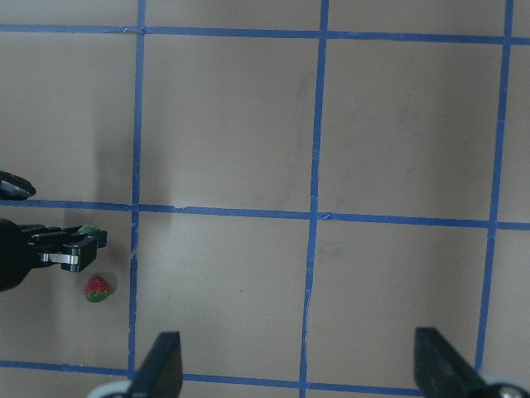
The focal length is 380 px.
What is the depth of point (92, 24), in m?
0.516
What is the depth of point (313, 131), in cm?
51.3
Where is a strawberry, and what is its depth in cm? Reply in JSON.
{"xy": [98, 289], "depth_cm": 51.7}
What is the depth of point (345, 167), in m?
0.514
